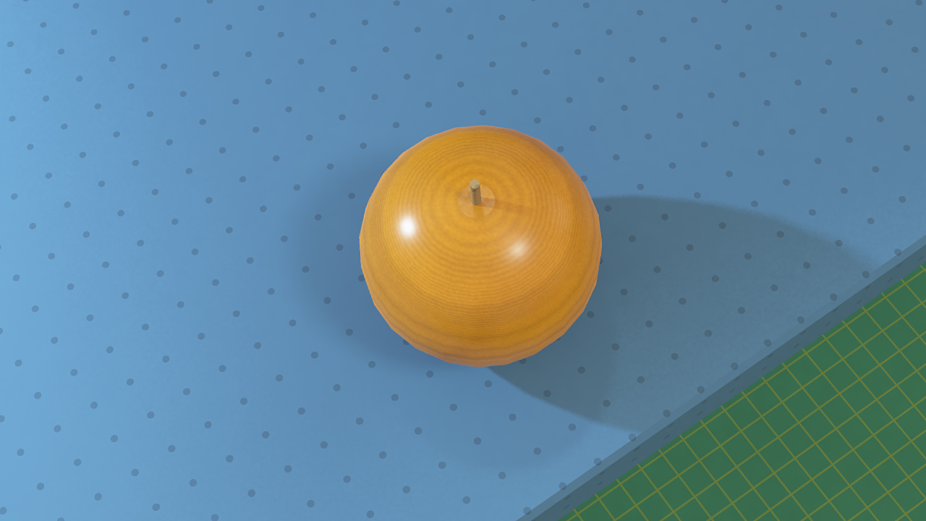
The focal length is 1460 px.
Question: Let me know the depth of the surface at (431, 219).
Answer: 365 mm

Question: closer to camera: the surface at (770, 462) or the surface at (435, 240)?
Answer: The surface at (435, 240)

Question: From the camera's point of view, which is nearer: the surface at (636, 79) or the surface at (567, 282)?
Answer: The surface at (567, 282)

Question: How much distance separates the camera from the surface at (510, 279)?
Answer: 362 mm

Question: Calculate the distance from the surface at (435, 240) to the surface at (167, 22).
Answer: 145 mm

